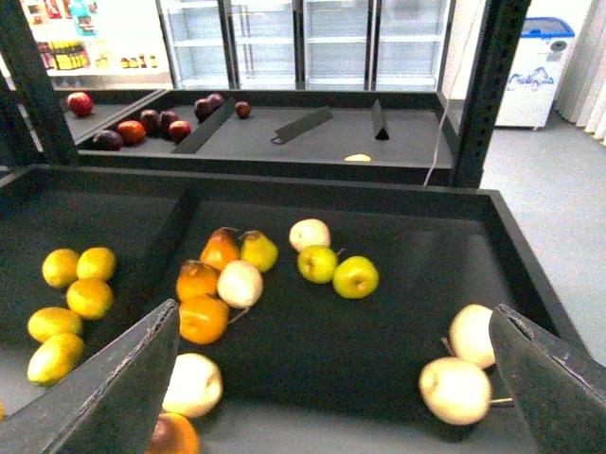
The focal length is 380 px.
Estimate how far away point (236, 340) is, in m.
0.602
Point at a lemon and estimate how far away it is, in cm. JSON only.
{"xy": [89, 297], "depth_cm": 62.8}
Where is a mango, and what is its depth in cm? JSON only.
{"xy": [55, 358], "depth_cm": 53.0}
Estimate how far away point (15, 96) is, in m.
1.009
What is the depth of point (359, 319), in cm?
63.7
